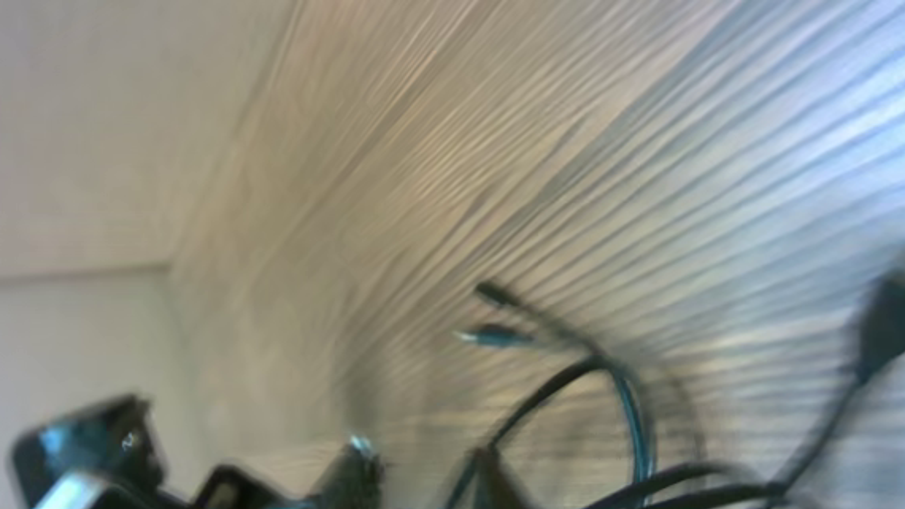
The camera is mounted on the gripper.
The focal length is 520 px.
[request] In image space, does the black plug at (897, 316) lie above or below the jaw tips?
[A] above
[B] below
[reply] A
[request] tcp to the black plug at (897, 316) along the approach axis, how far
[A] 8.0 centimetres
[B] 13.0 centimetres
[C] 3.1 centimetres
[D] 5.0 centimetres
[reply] A
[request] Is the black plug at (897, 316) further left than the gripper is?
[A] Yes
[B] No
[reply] B
